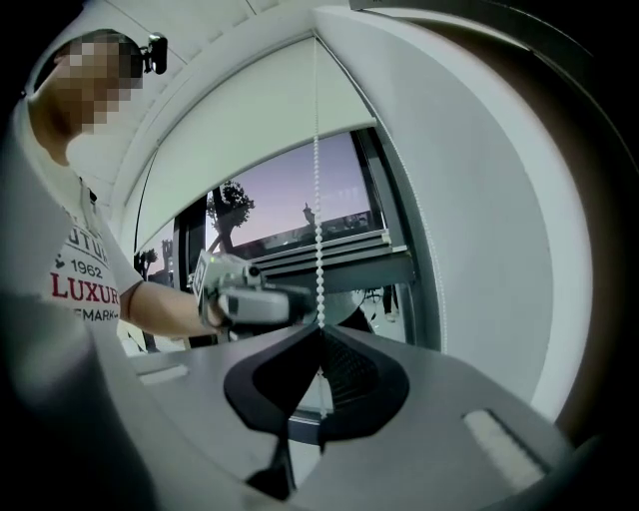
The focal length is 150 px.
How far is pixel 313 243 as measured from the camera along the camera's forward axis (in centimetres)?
41.4

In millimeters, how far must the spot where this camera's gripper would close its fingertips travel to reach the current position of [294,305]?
34

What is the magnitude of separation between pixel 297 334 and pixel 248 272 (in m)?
0.160

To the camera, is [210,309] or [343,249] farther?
[343,249]

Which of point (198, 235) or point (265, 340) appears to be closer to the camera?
point (265, 340)

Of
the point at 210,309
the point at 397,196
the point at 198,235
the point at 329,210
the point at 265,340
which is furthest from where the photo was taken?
the point at 198,235

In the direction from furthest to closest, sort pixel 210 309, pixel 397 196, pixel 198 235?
1. pixel 198 235
2. pixel 397 196
3. pixel 210 309

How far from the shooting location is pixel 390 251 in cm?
32.9

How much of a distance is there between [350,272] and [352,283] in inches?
1.08

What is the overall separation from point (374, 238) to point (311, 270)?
0.591 feet

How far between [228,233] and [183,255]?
264 mm

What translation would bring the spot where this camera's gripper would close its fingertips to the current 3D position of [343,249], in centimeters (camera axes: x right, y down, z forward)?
(6.1, -6.3, 26.0)

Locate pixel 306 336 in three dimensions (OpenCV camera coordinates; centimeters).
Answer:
(-1.0, 5.3, 8.8)

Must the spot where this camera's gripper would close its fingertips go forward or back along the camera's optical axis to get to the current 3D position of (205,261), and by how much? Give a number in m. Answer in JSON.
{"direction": "forward", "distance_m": 0.067}

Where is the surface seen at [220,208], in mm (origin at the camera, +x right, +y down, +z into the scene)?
(-430, -190, 552)

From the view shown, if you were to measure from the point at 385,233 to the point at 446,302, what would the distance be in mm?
202

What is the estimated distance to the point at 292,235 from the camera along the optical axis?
0.439 m

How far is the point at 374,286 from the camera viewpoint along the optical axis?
0.346 metres

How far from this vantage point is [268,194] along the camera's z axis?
1.586ft

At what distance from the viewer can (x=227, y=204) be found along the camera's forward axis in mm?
542

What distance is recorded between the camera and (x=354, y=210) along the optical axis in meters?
0.389

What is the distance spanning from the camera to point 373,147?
34.6 centimetres

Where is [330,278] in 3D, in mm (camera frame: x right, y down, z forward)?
(22, 65, 374)

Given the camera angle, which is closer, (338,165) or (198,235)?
(338,165)

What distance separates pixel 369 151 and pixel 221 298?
45.4 cm

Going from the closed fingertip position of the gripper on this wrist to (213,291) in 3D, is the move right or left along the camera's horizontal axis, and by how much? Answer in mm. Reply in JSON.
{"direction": "left", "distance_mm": 134}

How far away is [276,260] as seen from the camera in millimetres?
420
